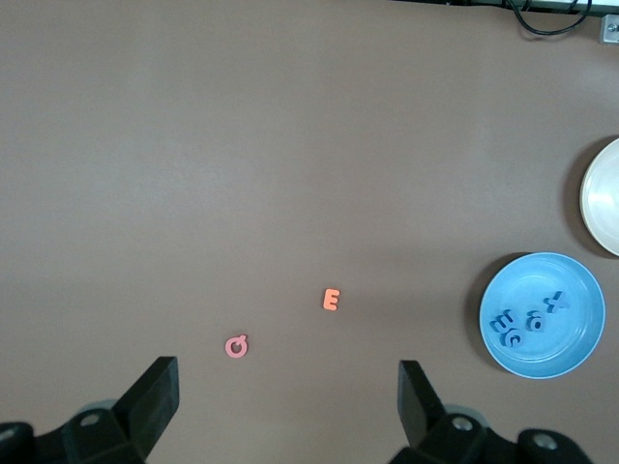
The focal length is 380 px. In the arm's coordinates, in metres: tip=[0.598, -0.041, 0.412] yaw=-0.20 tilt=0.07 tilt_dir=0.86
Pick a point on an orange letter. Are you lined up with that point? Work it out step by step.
Orange letter: pixel (332, 294)
Going straight down, the gripper lands at: (297, 270)
Offset right in the image ≈ 0.054 m
Offset up in the image ≈ -0.038 m
Image right, in the arm's axes = (cos(yaw), sin(yaw)) = (cos(-0.20), sin(-0.20)) = (0.980, -0.199)
Image up, in the arm's axes = (-sin(yaw), cos(yaw)) = (0.199, 0.980)
Move = offset right * image right + offset up * image up = 0.054 * (0.980, -0.199) + (-0.038) * (0.199, 0.980) = (0.045, -0.048) m
Target = tip + move = (0.598, -0.041) + (0.045, -0.048) = (0.643, -0.089) m
Distance to move = sqrt(0.045^2 + (-0.048)^2) = 0.066 m
Lined up (within 0.02 m)? 0.066 >= 0.02, so no
